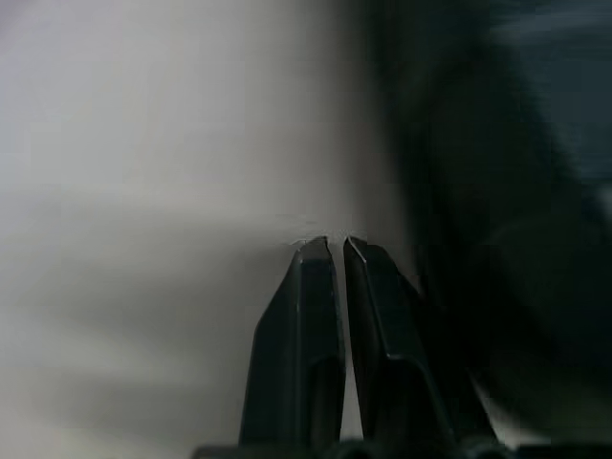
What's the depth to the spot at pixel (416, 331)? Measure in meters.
0.064 m.
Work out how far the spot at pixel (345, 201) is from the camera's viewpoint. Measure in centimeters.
10.9 cm.
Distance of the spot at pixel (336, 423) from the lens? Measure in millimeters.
65 mm.
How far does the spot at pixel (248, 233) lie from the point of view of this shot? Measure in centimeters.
10.7 cm.
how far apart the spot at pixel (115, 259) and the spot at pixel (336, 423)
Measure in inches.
3.0 in.
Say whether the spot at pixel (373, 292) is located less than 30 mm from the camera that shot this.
No.
